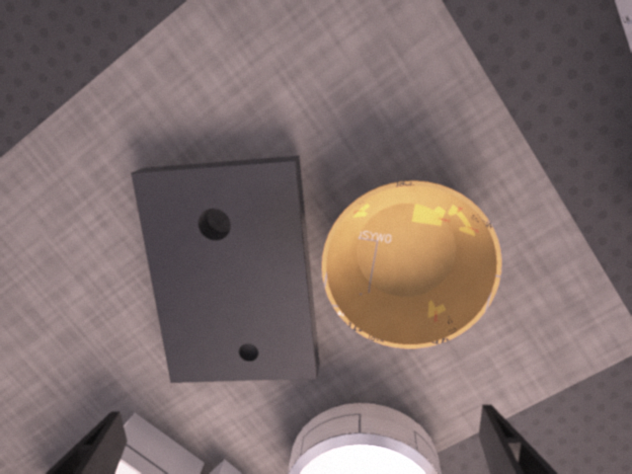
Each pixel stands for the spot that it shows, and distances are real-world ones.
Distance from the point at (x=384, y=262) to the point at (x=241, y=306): 0.076 metres
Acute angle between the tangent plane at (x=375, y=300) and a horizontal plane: 50°
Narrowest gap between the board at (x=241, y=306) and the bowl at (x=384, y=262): 0.012 metres
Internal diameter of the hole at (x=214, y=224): 0.016 metres
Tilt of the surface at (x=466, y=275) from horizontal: 53°
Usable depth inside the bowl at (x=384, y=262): 0.026 metres
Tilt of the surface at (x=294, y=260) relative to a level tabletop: 0°
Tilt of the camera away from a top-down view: 17°
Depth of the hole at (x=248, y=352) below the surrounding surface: 0.006 metres
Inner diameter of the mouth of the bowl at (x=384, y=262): 0.077 metres
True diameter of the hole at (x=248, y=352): 0.011 metres
